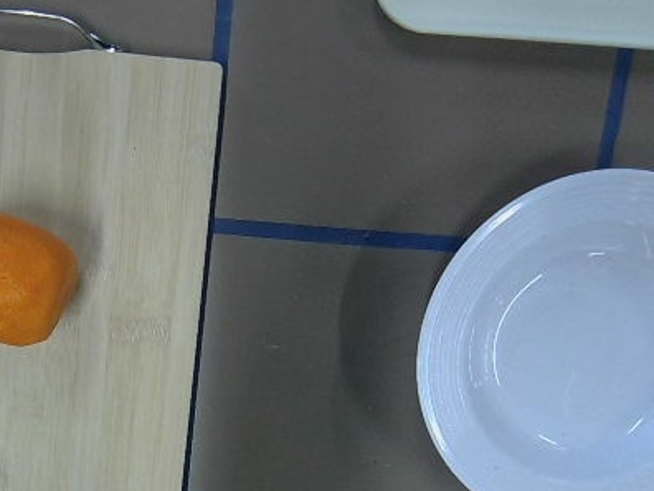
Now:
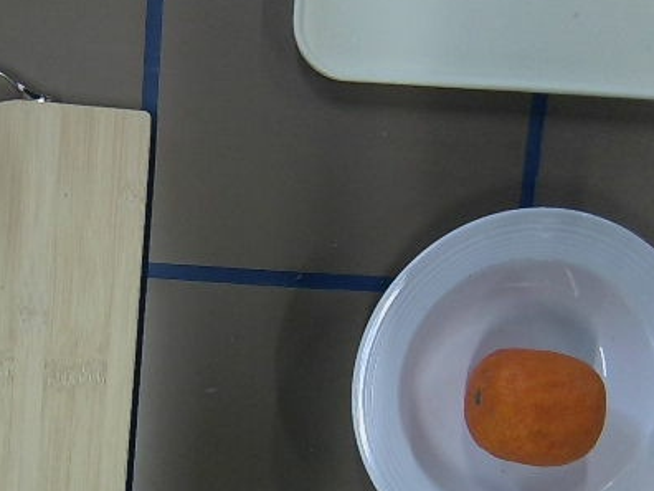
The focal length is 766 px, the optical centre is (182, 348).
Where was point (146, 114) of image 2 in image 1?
[217, 66]
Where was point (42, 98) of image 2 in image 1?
[112, 48]
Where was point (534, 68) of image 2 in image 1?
[621, 22]
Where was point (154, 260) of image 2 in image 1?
[220, 215]
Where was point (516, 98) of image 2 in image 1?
[600, 53]
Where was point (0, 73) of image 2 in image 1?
[71, 22]
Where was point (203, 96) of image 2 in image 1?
[277, 48]
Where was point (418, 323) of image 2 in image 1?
[488, 284]
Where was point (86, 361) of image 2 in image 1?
[151, 315]
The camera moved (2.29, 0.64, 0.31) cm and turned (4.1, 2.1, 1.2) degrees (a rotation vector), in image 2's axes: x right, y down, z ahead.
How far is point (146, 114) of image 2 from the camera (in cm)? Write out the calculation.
In image 1: (217, 66)
Lens distortion: small
Corrected for the turn = (217, 66) rotated by (-4.1, -2.1, -1.2) degrees = (183, 127)
Parallax in x = 183 - 146 = 37 px
Pixels from centre = 183 - 182 = 1 px
Depth = (focal length * move right - pixels from centre * move ahead) / parallax = (766 * 2.29 - 1 * 0.31) / 37 = (1754.14 - 0.31) / 37 = 1753.83 / 37 = 47.4 cm
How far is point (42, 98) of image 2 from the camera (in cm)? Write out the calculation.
In image 1: (112, 48)
Lens distortion: small
Corrected for the turn = (112, 48) rotated by (-4.1, -2.1, -1.2) degrees = (80, 110)
Parallax in x = 80 - 42 = 38 px
Pixels from centre = 80 - 182 = -102 px
Depth = (focal length * move right - pixels from centre * move ahead) / parallax = (766 * 2.29 - (-102) * 0.31) / 38 = (1754.14 - (-31.62)) / 38 = 1785.76 / 38 = 47.0 cm
